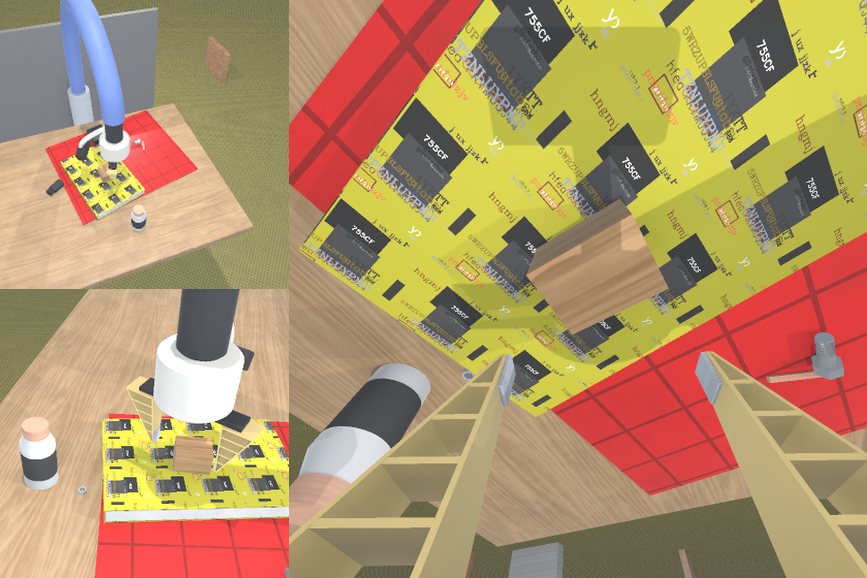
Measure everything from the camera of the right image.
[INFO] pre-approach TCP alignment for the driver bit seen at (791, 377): right 15.2 centimetres / down 7.6 centimetres
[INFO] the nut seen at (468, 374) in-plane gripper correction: left 9.8 centimetres / down 7.8 centimetres
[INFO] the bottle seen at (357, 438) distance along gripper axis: 0.7 centimetres
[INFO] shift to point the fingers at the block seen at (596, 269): left 0.5 centimetres / up 3.8 centimetres
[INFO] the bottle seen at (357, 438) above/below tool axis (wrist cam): down 6.9 centimetres
